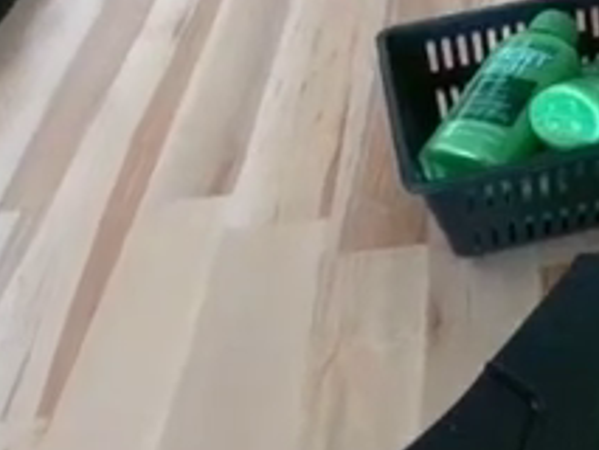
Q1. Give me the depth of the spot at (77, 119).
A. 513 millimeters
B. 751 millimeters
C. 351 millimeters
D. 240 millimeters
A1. A

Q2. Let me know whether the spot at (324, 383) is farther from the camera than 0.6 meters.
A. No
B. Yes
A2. A

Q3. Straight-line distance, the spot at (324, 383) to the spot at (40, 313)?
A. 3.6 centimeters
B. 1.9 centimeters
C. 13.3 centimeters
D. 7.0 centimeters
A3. C

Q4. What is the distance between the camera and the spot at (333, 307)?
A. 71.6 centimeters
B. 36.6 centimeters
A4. B

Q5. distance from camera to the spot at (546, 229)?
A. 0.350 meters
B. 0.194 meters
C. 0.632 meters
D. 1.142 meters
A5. A

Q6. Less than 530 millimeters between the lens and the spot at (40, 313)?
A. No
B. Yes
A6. B

